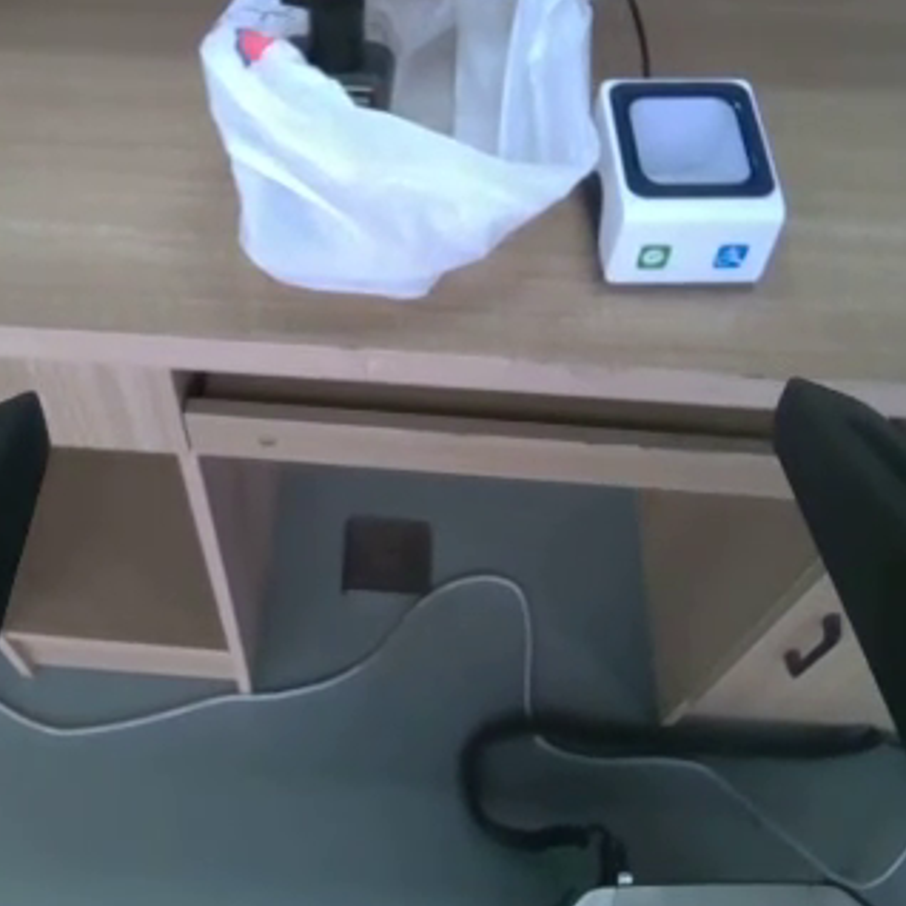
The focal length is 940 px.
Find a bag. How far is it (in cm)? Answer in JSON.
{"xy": [386, 195], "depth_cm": 46.2}
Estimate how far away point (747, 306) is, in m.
0.518
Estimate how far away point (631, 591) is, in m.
1.129
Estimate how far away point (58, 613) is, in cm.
100.6
